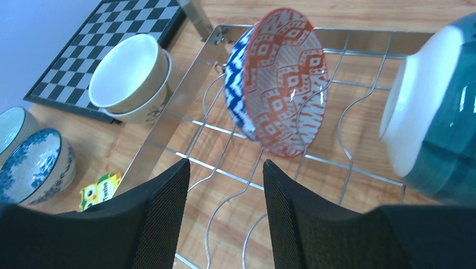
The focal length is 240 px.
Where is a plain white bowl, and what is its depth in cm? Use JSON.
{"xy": [128, 78], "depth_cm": 34.5}
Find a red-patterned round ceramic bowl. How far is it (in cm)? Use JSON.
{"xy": [284, 72], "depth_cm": 23.9}
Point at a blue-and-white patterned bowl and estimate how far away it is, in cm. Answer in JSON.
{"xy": [39, 169], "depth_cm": 38.4}
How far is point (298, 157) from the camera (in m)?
0.260
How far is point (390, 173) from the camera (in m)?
0.221
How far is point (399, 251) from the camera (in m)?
0.030
